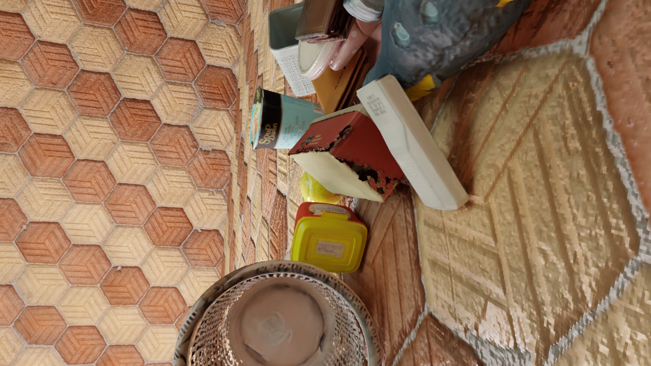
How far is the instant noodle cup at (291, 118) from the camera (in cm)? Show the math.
Opposite edges: (251, 115), (324, 115)
True span ≈ 12.7 cm
Span in the image = 324 - 251 = 73 px
Focal length ≈ 470 px
Depth = focal length × true span / span in the image = 470 × 12.7 / 73 = 81.8 cm
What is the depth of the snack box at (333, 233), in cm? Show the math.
Opposite edges: (294, 232), (366, 244)
True span ≈ 9.5 cm
Span in the image = √((366 - 294)² + (244 - 232)²) = 73 px
Depth = focal length × true span / span in the image = 470 × 9.5 / 73 = 61.2 cm
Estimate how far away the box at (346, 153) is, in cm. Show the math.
Opposite edges: (314, 120), (389, 195)
True span ≈ 11.9 cm
Span in the image = √((389 - 314)² + (195 - 120)²) = 106 px
Depth = focal length × true span / span in the image = 470 × 11.9 / 106 = 52.8 cm
